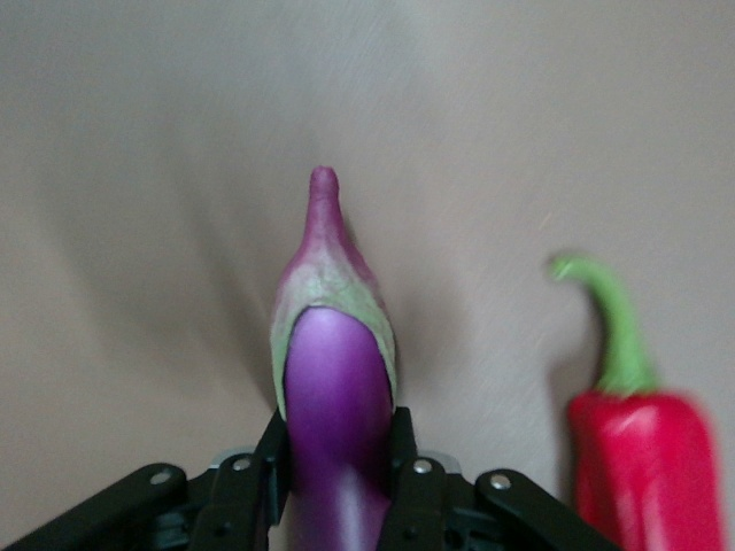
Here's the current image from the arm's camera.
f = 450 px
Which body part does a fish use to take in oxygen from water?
A fish uses its gills to take in oxygen from water.
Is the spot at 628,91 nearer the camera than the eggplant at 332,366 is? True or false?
false
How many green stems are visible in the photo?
There is one green stem visible.
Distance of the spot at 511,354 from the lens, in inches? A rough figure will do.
6 inches
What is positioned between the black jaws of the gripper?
The purple eggplant.
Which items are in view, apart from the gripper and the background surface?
An eggplant and a red pepper.
